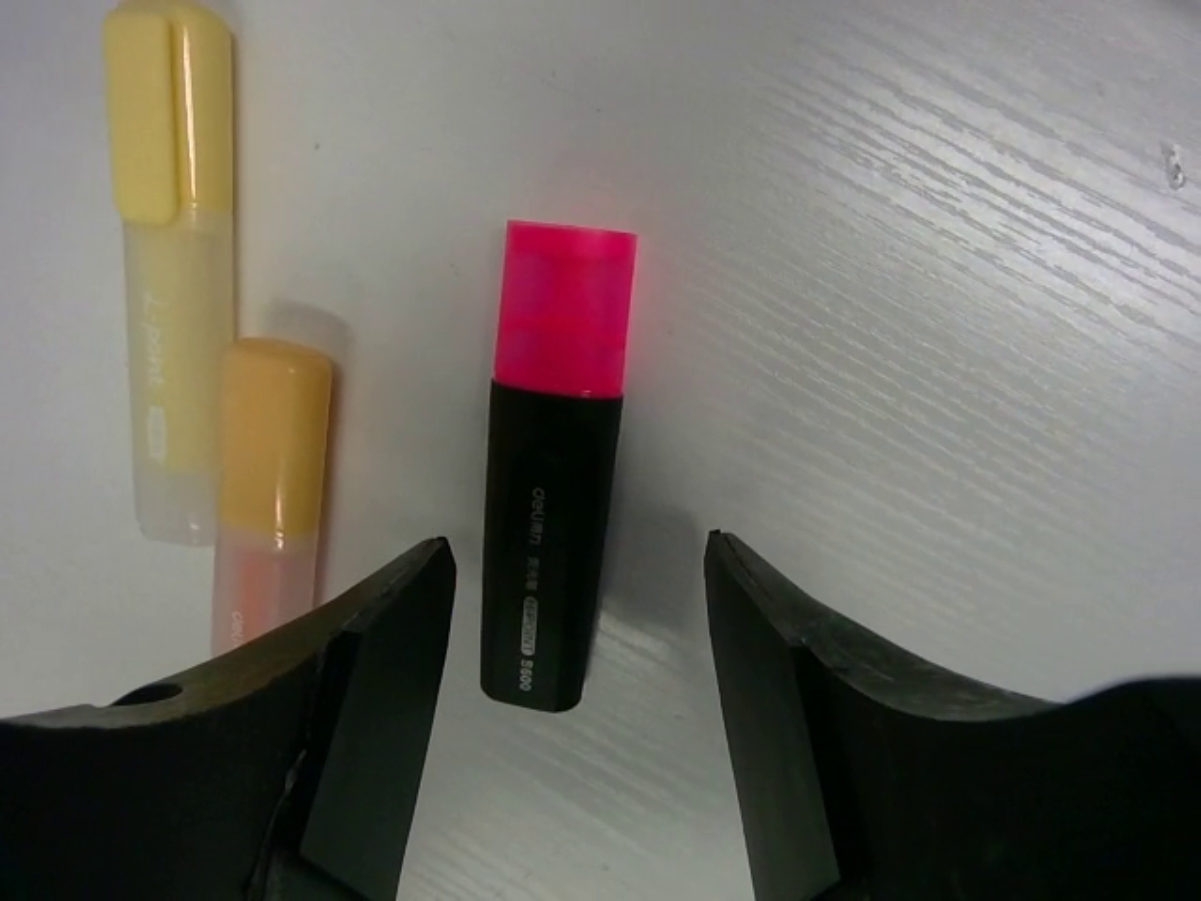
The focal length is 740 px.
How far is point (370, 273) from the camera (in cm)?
16.4
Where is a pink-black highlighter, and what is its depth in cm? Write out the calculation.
Location: (554, 488)
Edge pixels: (527, 708), (572, 228)
Apparent size = √((572 - 527)² + (708 - 228)²) = 482 px
True size ≈ 10.4 cm
Distance from the camera = focal length × true size / apparent size = 740 × 10.4 / 482 = 16.0 cm
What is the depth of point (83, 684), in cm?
20.4
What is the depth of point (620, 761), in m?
0.179
